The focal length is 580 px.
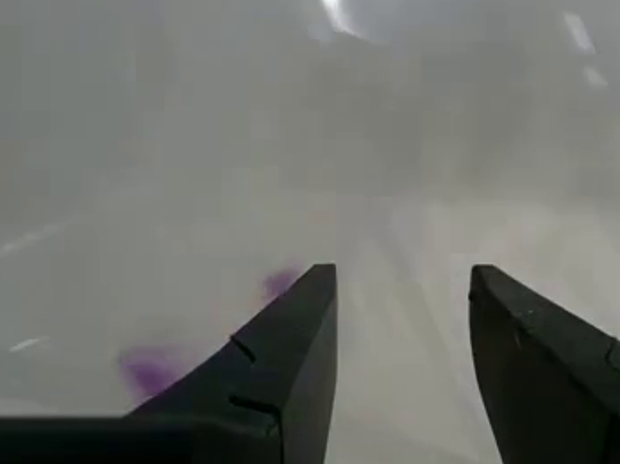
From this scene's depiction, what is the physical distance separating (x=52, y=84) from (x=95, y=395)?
108 millimetres

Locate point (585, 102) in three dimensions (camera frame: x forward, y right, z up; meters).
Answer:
(0.158, 0.079, 0.037)

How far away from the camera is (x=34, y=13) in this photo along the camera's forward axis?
174 millimetres

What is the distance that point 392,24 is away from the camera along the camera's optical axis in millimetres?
158

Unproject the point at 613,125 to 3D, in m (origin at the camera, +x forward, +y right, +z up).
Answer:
(0.160, 0.088, 0.031)

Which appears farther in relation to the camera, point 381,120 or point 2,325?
point 2,325

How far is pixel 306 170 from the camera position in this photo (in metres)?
0.181

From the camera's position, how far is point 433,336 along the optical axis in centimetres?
19.1

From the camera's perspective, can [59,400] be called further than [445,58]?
Yes

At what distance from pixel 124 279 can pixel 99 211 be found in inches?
0.95

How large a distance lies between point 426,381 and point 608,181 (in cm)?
8.8

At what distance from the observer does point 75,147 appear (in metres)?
0.190

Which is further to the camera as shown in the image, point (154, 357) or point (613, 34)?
point (154, 357)

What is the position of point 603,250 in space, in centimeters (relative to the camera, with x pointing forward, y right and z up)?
(17.7, 9.2, -0.6)

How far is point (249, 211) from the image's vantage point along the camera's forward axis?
0.617 feet

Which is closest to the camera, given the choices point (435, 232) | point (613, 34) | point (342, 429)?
point (613, 34)

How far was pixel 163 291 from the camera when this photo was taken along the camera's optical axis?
20.1 centimetres

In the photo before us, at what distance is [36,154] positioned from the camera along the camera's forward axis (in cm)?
19.3

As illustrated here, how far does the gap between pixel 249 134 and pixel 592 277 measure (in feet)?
0.386

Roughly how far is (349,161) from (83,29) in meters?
0.087

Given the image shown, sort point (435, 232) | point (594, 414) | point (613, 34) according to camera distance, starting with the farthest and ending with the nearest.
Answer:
point (435, 232) > point (613, 34) > point (594, 414)

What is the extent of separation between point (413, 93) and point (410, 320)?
7.4 cm

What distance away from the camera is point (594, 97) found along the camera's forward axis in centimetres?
15.7
